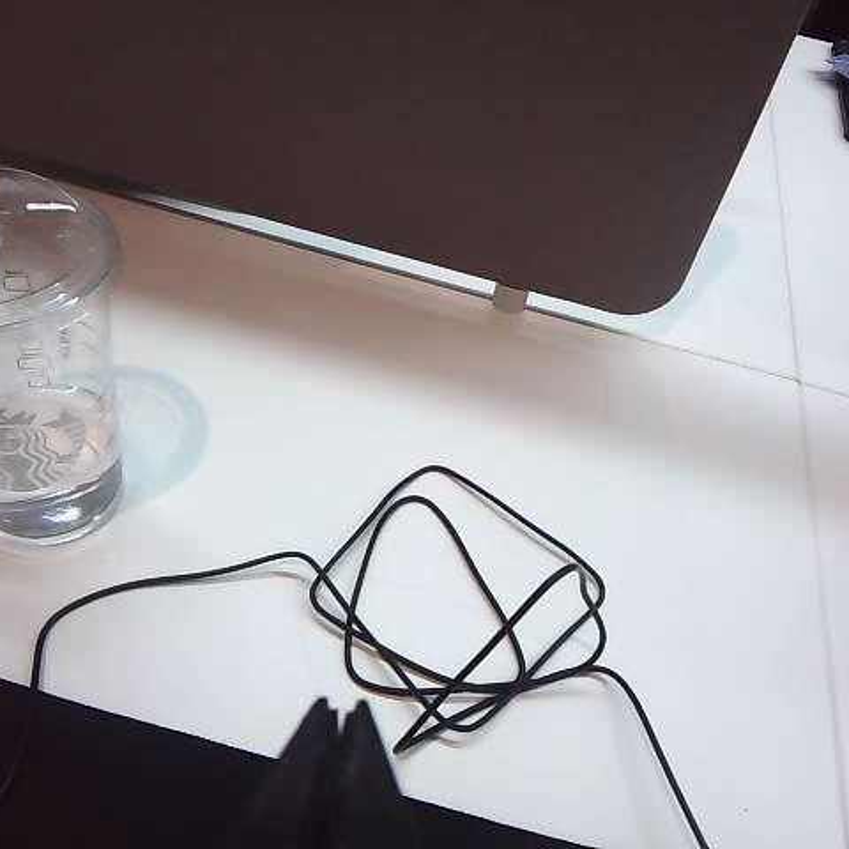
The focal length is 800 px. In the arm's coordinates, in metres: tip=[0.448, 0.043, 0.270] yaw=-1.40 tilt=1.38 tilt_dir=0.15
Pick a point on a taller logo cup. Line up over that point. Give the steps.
Taller logo cup: pixel (13, 354)
Where the gripper would land: below the picture
Gap right in the picture ≈ -0.126 m
Gap up in the picture ≈ 0.179 m
Picture right, in the arm's axes = (cos(yaw), sin(yaw)) = (cos(-1.40), sin(-1.40)) = (0.170, -0.985)
Picture up, in the arm's axes = (-sin(yaw), cos(yaw)) = (0.985, 0.170)
Move = gap right · picture right + gap up · picture up = -0.126 · (0.170, -0.985) + 0.179 · (0.985, 0.170) = (0.155, 0.155) m
New position = tip + move = (0.448, 0.043) + (0.155, 0.155) = (0.603, 0.198) m
Length of the move = √(0.155² + 0.155²) = 0.219 m
Lined up before moving (within 0.02 m)? 0.219 ≥ 0.02, so no
